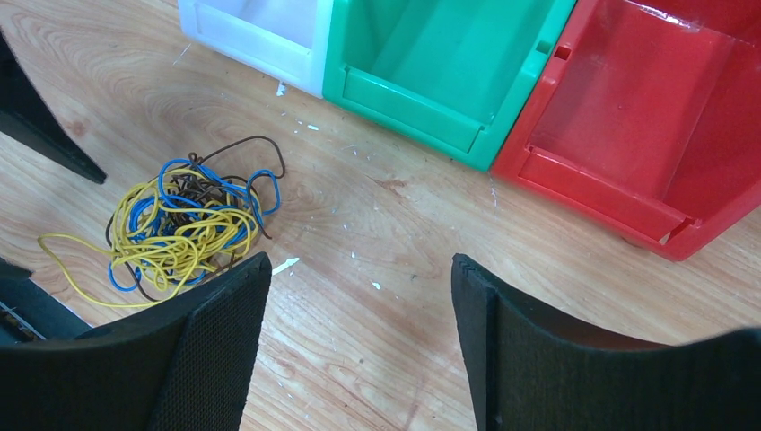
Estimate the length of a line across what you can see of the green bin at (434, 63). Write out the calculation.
Actual size ≈ 12.8 cm
Edge pixels: (324, 85), (534, 85)
Size in the image = 534 − 324 = 210 px
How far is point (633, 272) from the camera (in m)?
0.247
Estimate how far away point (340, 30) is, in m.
0.225
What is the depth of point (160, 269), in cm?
23.9
